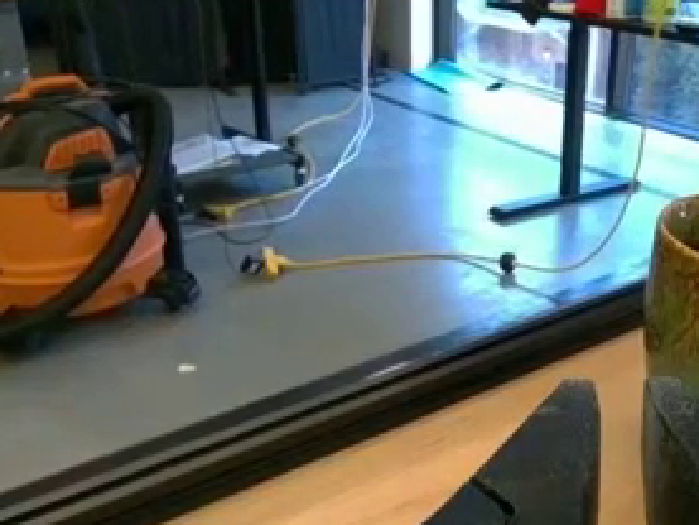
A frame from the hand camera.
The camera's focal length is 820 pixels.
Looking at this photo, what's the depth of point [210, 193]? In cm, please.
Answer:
354.6 cm.
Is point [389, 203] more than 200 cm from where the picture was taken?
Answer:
Yes.
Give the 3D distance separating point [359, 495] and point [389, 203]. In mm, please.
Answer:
Approximately 3124 mm.
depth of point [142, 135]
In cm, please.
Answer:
Close to 253.8 cm.
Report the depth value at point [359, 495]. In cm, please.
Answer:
Approximately 36.4 cm.
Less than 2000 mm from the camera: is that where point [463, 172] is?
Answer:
No.
